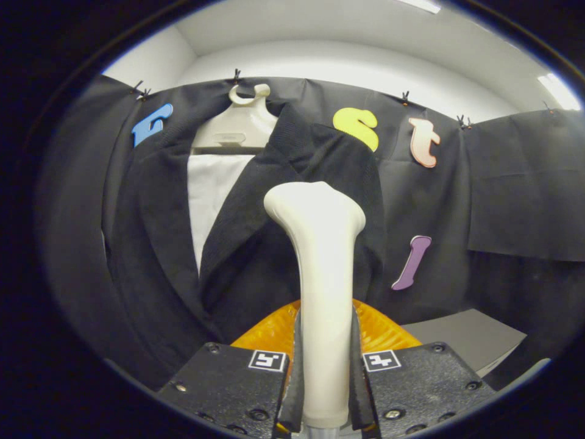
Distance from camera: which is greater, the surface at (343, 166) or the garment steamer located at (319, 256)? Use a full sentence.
Looking at the surface at (343, 166) and the garment steamer located at (319, 256), the one further back is the surface at (343, 166).
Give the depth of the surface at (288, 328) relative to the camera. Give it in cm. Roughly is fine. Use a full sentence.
The surface at (288, 328) has a depth from the camera of 10cm.
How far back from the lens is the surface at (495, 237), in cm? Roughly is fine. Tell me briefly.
The surface at (495, 237) sits 50cm from the camera.
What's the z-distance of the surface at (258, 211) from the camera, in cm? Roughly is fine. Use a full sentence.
Relative to the camera, the surface at (258, 211) sits at a depth of 20cm.
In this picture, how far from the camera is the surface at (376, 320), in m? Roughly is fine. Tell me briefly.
The depth of the surface at (376, 320) is 0.09m.
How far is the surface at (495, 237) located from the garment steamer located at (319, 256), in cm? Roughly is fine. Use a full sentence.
The direct distance between the surface at (495, 237) and the garment steamer located at (319, 256) works out to 93cm.
